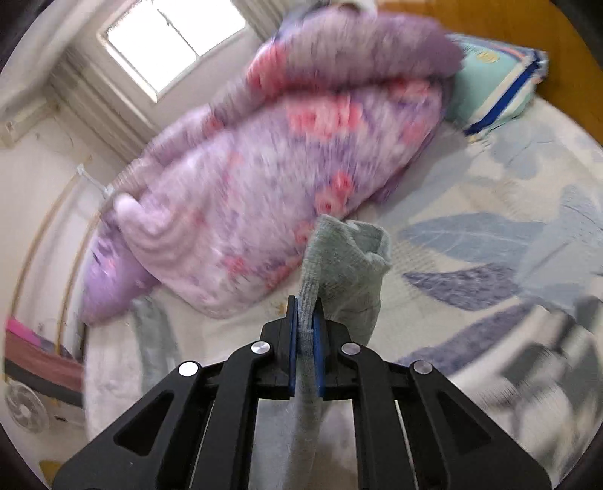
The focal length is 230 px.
**Looking at this photo, what's the depth of the spot at pixel (159, 395)? Tell me briefly.**
Roughly 5 centimetres.

**Quick one: depth of the spot at pixel (445, 96)? Tell me briefly.**
I'd estimate 38 centimetres.

**Give the 3D distance separating the spot at pixel (259, 297) and the spot at pixel (435, 272). Tell me briefly.**
Roughly 30 centimetres.

**What is the distance between the spot at pixel (418, 215) and the spot at pixel (445, 96), measured point to point? Tell me briefly.**
That's roughly 33 centimetres.

**Let me check the distance from the spot at pixel (234, 58) to the spot at pixel (238, 207). Tell me briefly.**
267 centimetres

**Work out whether the spot at pixel (238, 207) or the spot at pixel (435, 272) is the more distant one. Tell me briefly.**
The spot at pixel (238, 207) is the more distant one.

**Tell me how much more distant the spot at pixel (234, 58) is than the spot at pixel (259, 297). Tell me briefly.**
Roughly 151 centimetres farther from the camera.

